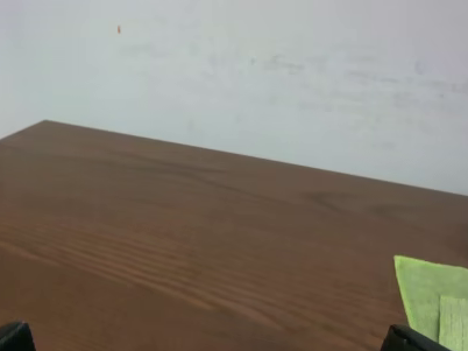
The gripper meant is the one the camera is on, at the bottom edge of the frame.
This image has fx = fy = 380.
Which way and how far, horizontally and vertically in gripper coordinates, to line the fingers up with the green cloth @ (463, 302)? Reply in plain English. Move 246 mm to the right and 163 mm down.
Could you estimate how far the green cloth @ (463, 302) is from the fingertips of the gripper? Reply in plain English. The gap is 362 mm.
